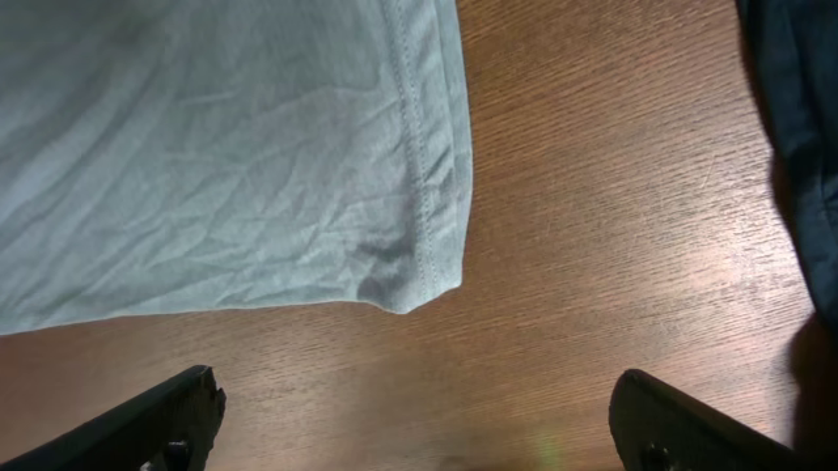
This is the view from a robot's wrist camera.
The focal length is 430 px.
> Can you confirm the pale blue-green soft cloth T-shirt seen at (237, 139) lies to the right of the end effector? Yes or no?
no
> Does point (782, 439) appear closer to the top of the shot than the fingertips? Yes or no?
No.
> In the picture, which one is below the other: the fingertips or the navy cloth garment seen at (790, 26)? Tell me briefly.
The fingertips appear below the navy cloth garment seen at (790, 26) in the picture.
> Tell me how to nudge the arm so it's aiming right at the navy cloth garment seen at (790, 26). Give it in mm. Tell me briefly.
Approximately 132 millimeters right and 76 millimeters up.
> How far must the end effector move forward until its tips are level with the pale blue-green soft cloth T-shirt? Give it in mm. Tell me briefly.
Around 139 millimeters to go.
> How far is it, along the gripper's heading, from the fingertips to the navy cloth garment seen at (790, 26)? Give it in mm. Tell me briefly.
Around 96 millimeters to go.
